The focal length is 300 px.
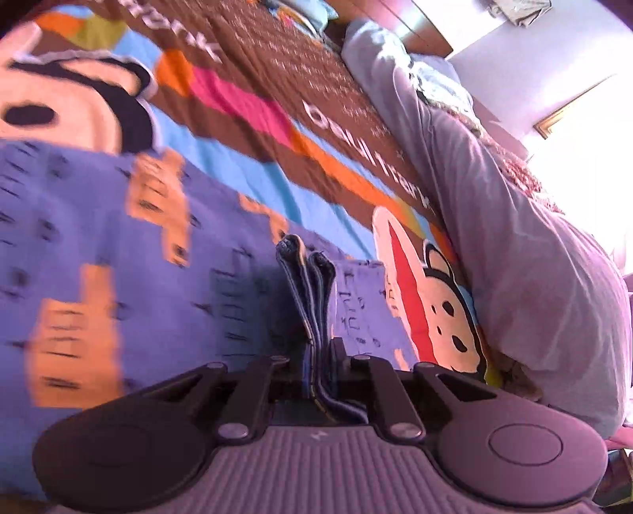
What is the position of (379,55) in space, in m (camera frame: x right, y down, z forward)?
(0.234, -0.858, 0.903)

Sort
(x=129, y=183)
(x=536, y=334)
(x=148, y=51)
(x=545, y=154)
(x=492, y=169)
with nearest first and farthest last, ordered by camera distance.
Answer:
(x=129, y=183), (x=148, y=51), (x=536, y=334), (x=492, y=169), (x=545, y=154)

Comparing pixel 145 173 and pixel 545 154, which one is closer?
pixel 145 173

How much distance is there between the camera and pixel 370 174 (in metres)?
0.493

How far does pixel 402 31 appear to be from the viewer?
130.5 cm

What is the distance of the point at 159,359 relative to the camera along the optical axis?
0.398 feet

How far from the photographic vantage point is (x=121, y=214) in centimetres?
13.7

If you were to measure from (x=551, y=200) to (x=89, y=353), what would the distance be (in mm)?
1041

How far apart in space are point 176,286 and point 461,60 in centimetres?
225.0

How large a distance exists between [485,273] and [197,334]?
587 millimetres

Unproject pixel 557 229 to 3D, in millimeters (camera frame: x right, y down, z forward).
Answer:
(513, -98, 478)

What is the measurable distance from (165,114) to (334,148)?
0.941ft

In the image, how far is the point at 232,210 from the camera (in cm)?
21.1

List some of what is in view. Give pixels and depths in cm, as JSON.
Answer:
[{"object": "cartoon-print bedspread", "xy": [245, 119], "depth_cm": 29.5}]

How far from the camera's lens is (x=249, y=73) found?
35.7 centimetres

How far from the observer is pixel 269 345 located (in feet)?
0.589

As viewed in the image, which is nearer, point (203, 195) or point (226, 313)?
point (226, 313)

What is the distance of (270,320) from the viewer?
19.1 centimetres
